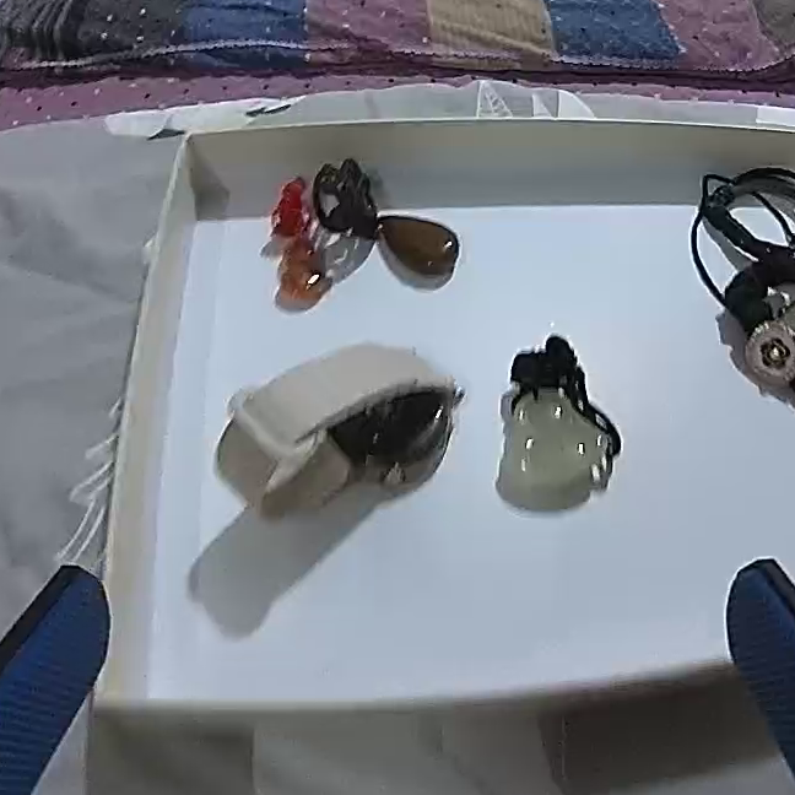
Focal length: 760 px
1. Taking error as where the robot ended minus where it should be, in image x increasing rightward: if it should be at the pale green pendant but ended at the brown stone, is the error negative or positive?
negative
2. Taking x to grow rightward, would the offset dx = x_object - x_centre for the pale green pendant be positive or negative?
positive
